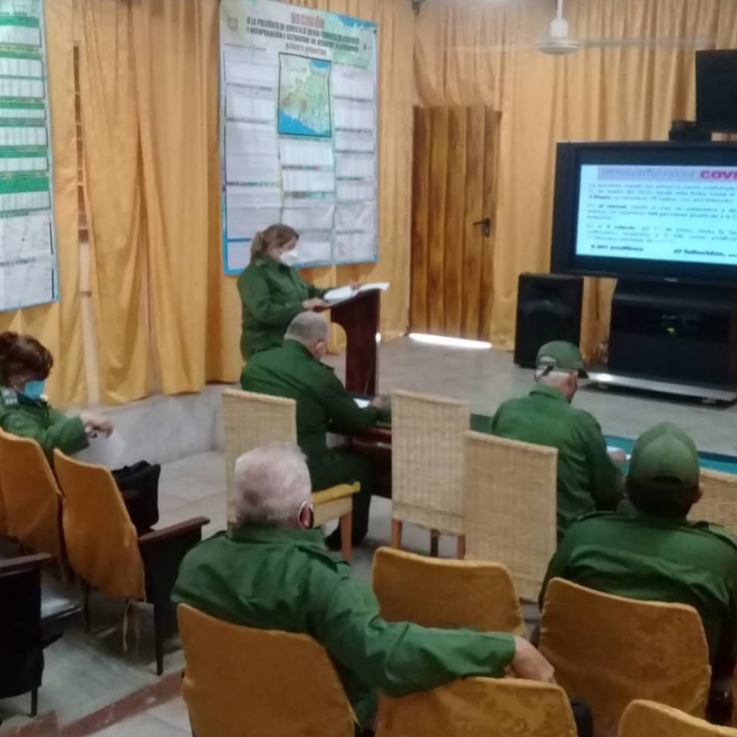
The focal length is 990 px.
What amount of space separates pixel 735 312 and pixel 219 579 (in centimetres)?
513

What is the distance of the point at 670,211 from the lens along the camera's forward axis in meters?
6.63

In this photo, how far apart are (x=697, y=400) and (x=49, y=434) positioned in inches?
171

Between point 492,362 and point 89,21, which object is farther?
point 492,362

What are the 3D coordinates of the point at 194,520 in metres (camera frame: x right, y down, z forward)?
(-0.58, 0.51, 3.31)

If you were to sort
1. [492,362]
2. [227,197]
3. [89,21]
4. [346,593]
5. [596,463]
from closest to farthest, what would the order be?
[346,593] < [596,463] < [89,21] < [227,197] < [492,362]

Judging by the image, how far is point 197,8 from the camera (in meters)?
5.97

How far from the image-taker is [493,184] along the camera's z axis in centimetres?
821

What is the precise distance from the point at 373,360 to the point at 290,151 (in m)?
2.19

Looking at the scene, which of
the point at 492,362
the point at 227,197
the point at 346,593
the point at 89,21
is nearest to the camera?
the point at 346,593

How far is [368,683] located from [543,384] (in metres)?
1.81

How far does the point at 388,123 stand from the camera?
7975mm

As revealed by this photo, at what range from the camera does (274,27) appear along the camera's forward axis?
660 cm

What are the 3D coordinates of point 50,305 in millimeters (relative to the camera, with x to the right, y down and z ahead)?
(-1719, -342, 5376)

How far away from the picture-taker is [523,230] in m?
7.99

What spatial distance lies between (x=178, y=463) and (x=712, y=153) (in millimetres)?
3906

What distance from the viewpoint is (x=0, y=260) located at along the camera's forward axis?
509cm

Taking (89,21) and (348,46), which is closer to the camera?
(89,21)

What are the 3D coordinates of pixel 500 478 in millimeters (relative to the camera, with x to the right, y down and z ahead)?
(461, 386, 3463)

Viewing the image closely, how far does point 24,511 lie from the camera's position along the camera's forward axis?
11.6 ft

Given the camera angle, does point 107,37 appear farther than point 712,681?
Yes

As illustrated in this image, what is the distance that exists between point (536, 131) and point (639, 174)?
4.37 ft

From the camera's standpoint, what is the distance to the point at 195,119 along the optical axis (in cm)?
601
